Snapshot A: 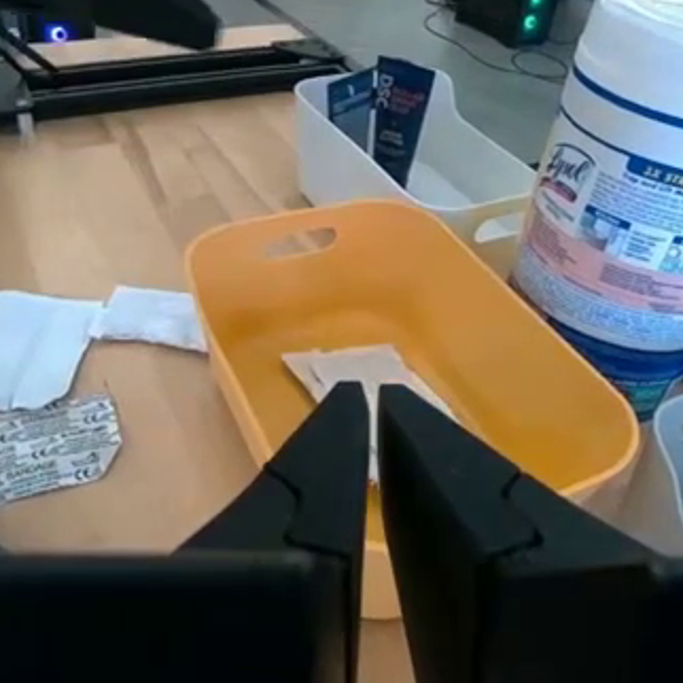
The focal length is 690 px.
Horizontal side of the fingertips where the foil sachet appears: left
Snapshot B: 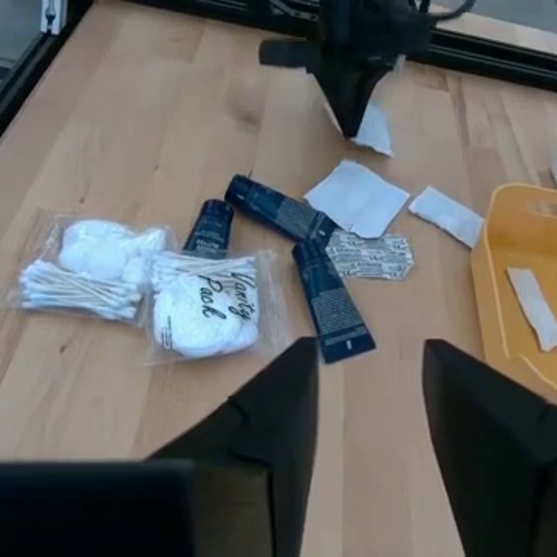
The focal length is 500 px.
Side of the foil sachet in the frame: right.
